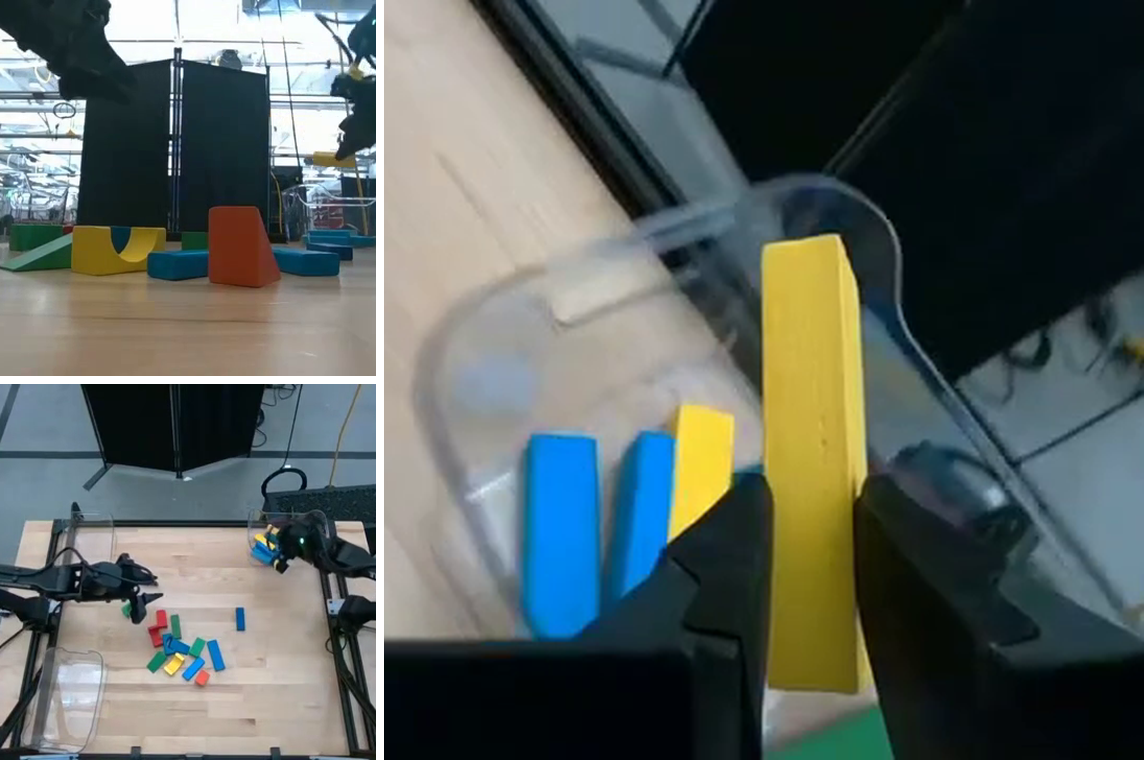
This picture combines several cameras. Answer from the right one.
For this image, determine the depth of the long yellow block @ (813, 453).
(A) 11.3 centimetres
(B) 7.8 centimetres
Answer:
A
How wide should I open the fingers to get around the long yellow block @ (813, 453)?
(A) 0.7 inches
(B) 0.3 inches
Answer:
A
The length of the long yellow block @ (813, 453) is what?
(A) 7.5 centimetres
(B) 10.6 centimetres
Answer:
A
